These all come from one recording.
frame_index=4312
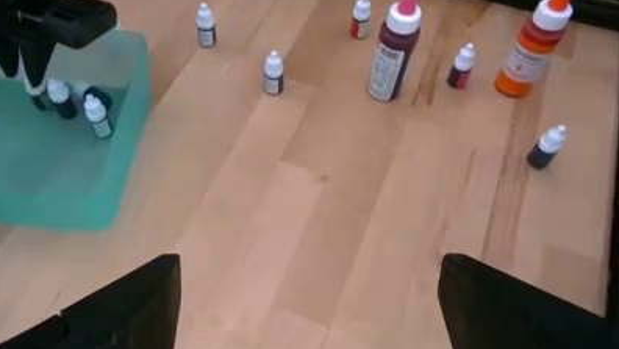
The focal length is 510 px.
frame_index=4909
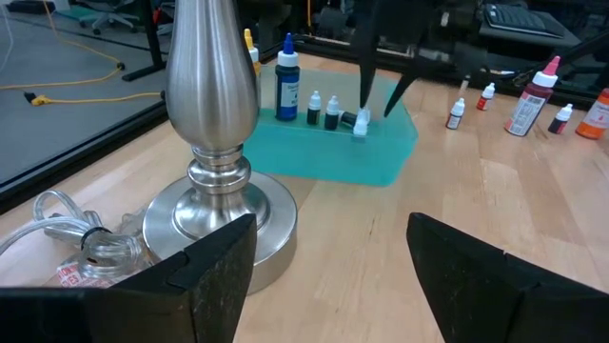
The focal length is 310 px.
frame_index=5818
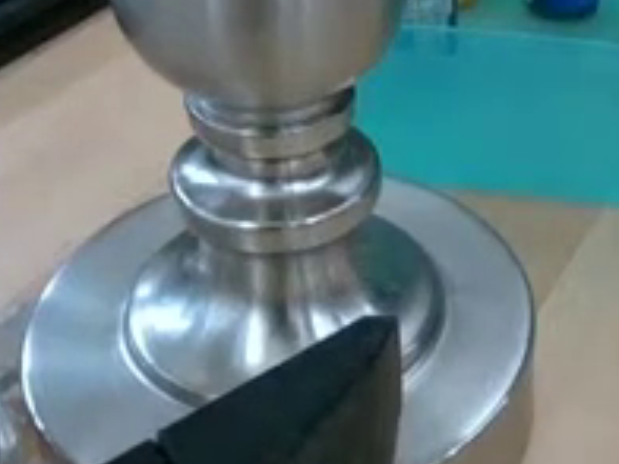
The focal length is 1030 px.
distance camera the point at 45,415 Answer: 255 millimetres
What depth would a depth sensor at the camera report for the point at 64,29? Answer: 460 millimetres
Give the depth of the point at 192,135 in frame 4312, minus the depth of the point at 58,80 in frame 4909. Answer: -1968 millimetres
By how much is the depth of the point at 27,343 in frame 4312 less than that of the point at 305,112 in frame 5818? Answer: 152 millimetres
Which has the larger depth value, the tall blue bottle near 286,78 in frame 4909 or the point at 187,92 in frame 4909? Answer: the tall blue bottle near 286,78 in frame 4909
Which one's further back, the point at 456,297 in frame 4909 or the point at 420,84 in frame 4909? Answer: the point at 420,84 in frame 4909
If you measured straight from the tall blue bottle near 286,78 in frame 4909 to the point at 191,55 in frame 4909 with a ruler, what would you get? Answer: 265 millimetres
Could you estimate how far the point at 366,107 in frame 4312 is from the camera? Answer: 522 millimetres
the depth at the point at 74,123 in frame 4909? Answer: 1972 millimetres
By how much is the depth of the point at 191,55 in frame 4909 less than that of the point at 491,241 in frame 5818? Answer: 123 millimetres
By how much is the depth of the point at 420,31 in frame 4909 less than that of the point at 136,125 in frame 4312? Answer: 176 millimetres
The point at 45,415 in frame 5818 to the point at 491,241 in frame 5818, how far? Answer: 121 millimetres
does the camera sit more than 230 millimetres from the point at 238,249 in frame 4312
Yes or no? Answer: yes
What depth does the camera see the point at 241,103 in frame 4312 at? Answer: 513 millimetres
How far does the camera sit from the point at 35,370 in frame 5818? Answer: 266 millimetres
